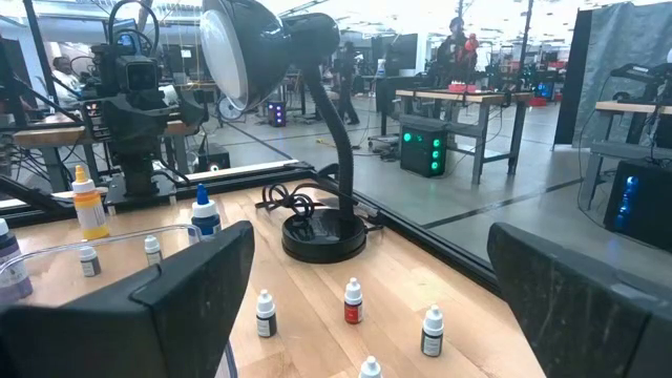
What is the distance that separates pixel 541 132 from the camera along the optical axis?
15.739ft

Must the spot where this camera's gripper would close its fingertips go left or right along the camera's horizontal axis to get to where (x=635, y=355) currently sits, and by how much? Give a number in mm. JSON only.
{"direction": "right", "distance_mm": 41}

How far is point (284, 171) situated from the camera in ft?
2.76

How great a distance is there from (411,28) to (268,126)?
2711 mm

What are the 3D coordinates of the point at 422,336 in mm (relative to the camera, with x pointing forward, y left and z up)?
(314, -81, -136)

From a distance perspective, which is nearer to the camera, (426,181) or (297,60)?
(297,60)

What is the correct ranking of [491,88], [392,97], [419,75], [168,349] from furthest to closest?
[392,97] > [419,75] > [491,88] > [168,349]

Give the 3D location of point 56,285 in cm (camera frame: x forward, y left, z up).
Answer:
(42.0, 35.0, -11.9)

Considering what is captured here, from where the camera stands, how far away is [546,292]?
0.08 metres

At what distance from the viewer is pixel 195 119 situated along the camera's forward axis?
540 mm

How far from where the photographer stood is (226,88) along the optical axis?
0.39 metres

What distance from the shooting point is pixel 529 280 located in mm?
85

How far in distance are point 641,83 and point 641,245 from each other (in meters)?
1.59

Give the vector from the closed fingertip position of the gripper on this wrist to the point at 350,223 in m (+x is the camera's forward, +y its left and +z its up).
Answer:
(0.412, -0.011, -0.033)

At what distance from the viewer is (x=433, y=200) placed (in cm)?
298.2

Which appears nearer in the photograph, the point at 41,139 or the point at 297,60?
the point at 297,60

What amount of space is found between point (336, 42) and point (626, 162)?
8.624ft

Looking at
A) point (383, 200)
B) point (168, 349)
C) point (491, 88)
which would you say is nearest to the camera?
point (168, 349)

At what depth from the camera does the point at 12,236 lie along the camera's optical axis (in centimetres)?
39.5

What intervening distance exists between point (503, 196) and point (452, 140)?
0.89 meters

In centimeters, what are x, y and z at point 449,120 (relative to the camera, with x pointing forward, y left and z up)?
(360.0, -121.1, 73.9)

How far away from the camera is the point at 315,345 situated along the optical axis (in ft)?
1.06

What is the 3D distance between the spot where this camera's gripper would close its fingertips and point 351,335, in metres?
0.26

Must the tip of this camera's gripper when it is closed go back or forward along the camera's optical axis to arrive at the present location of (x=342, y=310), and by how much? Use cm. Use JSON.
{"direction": "forward", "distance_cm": 26.3}

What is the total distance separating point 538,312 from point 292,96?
6.30 m

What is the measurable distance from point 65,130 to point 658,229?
342.7cm

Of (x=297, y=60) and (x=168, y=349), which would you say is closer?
(x=168, y=349)
